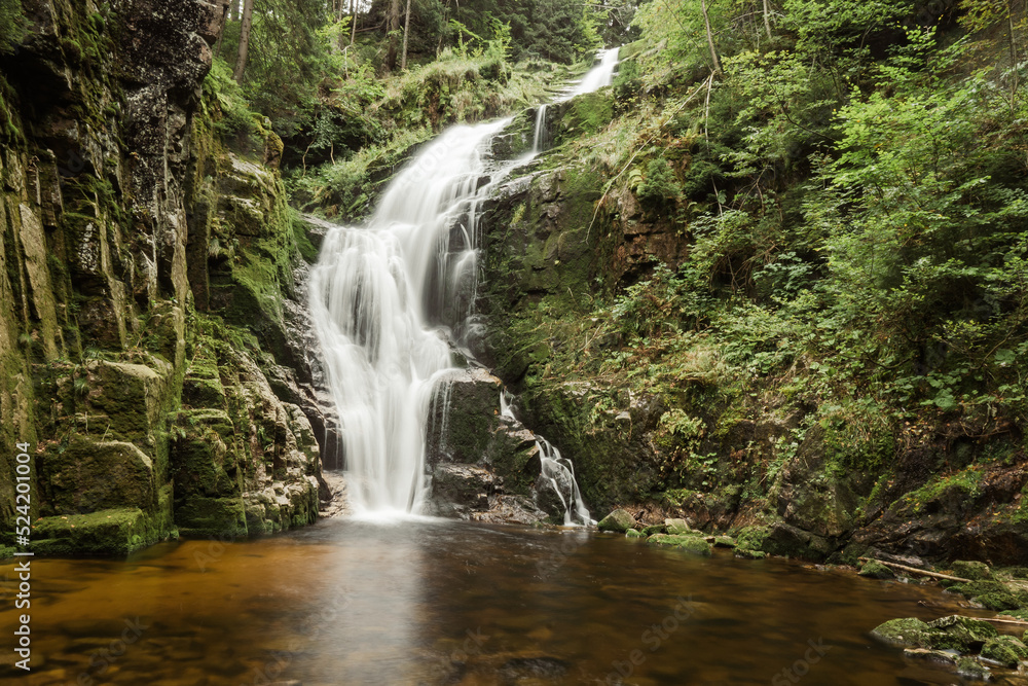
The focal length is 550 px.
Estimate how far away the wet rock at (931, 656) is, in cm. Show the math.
Endpoints: (904, 648), (958, 661)
Physical size ≈ 36.6 cm
Size in pixels = sqrt((958 - 904)^2 + (661 - 648)^2) = 56 px
Distance from the camera = focal length * physical size / size in pixels = 550 * 36.6 / 56 = 359.5 cm
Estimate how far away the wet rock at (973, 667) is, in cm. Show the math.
Endpoints: (956, 666), (991, 673)
Physical size ≈ 22.3 cm
Size in pixels = sqrt((991 - 956)^2 + (673 - 666)^2) = 36 px
Distance from the camera = focal length * physical size / size in pixels = 550 * 22.3 / 36 = 340.7 cm
